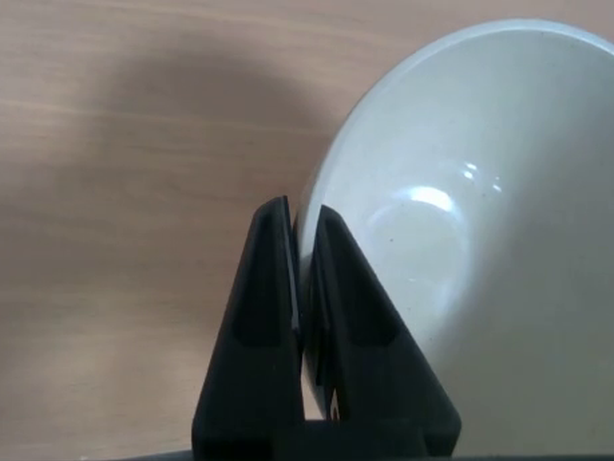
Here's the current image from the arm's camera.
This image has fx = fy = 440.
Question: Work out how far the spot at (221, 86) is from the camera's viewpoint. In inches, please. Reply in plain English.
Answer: Seen from the camera, the spot at (221, 86) lies at a depth of 8.2 inches.

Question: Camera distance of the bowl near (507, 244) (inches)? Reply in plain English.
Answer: From the viewpoint of this photo, the bowl near (507, 244) is 7.3 inches away.

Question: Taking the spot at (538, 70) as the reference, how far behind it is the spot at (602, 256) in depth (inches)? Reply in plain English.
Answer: Taking the spot at (538, 70) as the reference, the spot at (602, 256) is farther away by 1.1 inches.

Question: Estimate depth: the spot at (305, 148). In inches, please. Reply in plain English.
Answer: The distance from the camera to the spot at (305, 148) is 8.5 inches.

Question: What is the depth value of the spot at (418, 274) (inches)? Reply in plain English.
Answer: The spot at (418, 274) appears at a camera distance of 7.0 inches.

